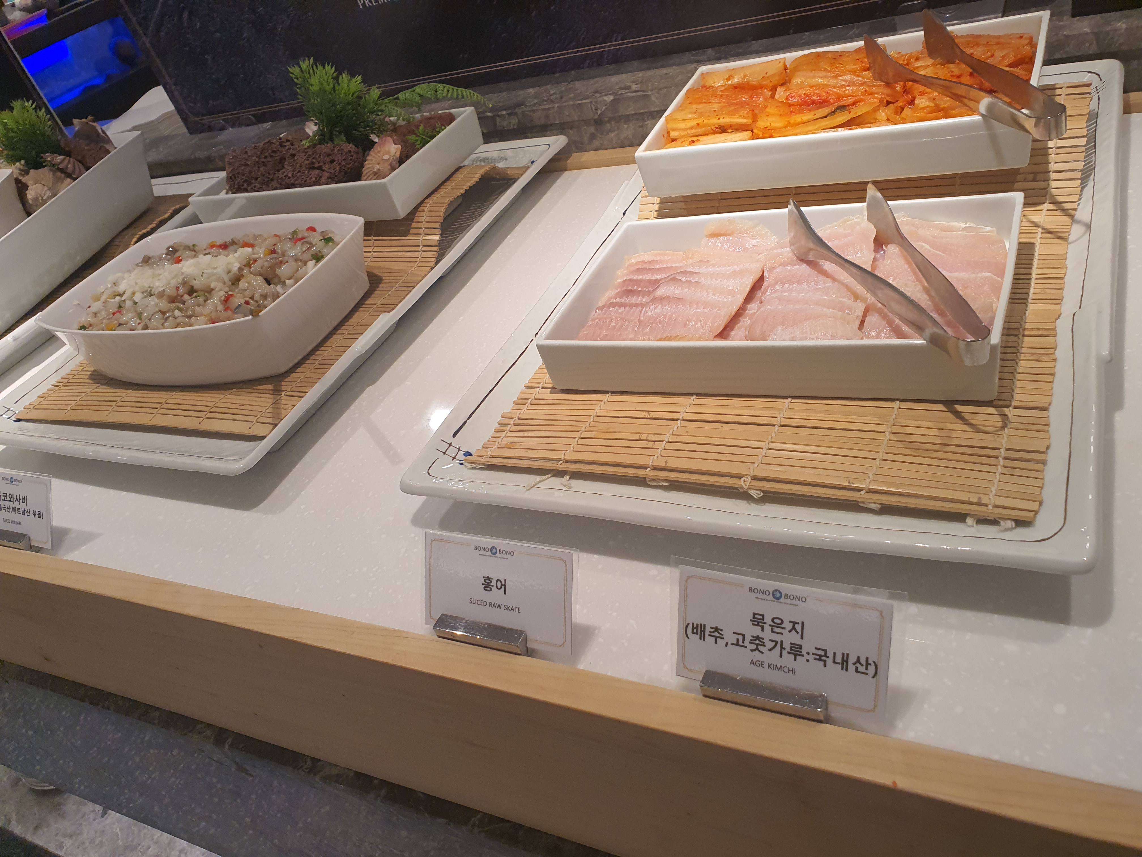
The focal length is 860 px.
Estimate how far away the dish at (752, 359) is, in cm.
54.0
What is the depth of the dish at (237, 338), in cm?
78.3
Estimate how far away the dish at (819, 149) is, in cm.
63.8
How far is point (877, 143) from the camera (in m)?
0.619
